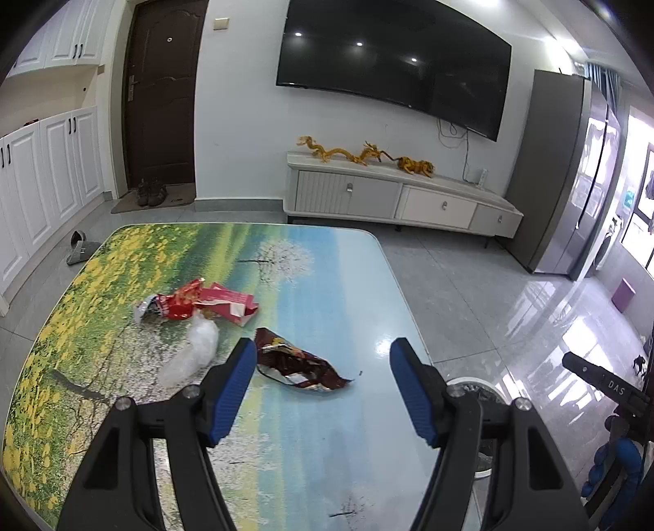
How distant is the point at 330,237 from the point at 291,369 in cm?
29.9

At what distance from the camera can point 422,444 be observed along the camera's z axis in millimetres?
195

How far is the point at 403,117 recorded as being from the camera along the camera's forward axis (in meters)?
1.29

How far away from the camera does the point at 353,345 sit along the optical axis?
289mm

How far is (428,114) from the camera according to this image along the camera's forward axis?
1242 millimetres

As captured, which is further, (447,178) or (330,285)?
(447,178)

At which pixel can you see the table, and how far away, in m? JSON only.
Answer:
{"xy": [335, 262], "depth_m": 0.418}

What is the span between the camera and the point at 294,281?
36.7cm

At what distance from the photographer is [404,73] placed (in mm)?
1055

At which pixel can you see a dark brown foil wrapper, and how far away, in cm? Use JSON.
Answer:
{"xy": [299, 366], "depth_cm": 23.2}

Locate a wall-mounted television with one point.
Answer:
(393, 61)

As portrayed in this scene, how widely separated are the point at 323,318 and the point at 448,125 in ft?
5.61

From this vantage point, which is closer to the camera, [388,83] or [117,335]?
[117,335]

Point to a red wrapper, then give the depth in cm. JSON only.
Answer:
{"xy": [200, 304], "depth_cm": 27.7}

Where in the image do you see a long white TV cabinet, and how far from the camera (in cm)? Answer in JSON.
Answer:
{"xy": [393, 196], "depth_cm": 133.6}

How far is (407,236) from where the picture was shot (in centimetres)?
159.1

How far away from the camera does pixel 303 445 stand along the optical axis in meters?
0.19

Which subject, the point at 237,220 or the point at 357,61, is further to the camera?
the point at 237,220

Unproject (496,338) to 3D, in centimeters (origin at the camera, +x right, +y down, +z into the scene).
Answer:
(80.9, 29.5, 94.7)

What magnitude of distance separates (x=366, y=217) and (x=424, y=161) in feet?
1.81

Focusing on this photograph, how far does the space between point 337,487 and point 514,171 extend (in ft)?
7.88

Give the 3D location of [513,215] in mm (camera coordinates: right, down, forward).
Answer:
(1473, -466, 1497)

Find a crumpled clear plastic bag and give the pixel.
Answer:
(192, 355)
